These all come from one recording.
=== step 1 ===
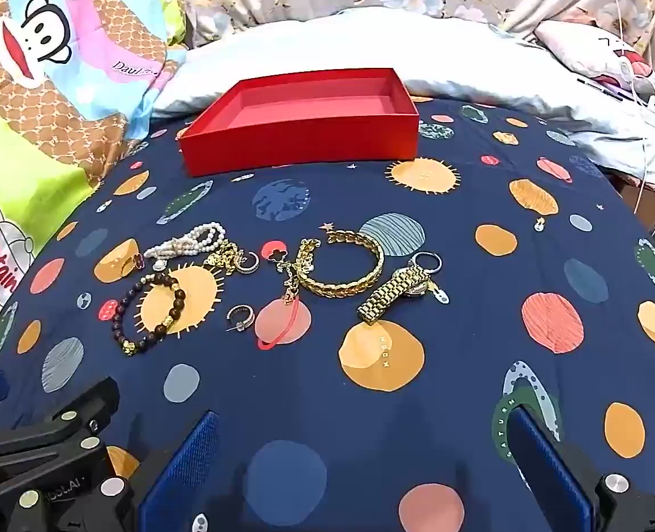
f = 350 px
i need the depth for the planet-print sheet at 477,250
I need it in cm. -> 23.8
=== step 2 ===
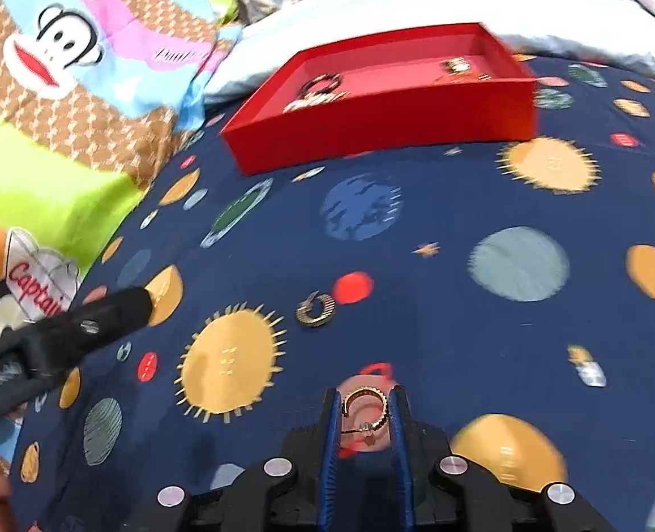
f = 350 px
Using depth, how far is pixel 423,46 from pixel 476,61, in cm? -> 6.9
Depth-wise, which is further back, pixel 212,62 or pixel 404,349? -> pixel 212,62
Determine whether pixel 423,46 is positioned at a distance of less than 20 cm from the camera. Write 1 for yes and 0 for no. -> 0
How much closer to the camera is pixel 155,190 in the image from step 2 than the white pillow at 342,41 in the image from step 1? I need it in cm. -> 39.1
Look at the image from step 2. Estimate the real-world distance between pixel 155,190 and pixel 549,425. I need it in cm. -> 42.5
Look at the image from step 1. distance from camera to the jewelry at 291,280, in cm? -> 23.3
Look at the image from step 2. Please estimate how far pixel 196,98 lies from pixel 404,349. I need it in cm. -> 50.2
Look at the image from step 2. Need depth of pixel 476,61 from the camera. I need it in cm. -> 34.3
